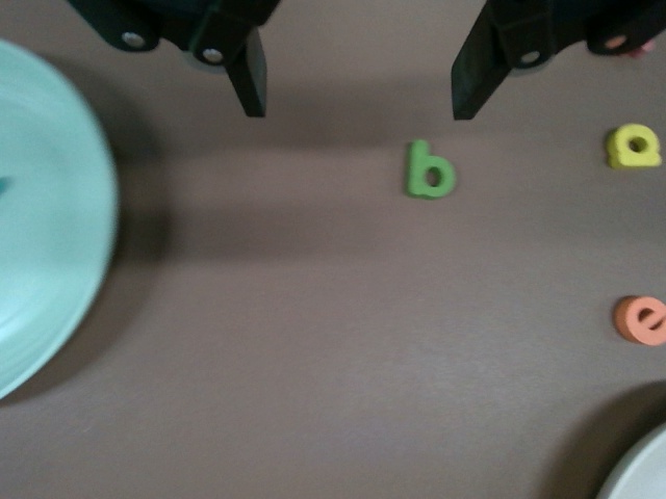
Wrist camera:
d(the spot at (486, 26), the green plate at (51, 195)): 8.6 inches
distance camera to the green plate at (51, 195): 8.4 inches
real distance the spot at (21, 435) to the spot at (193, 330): 3.8 inches
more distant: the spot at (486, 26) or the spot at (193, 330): the spot at (193, 330)
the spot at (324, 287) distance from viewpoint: 8.5 inches
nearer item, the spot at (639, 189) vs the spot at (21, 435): the spot at (21, 435)
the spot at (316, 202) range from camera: 8.8 inches
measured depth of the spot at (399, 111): 9.2 inches
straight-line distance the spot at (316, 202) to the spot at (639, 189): 7.4 inches
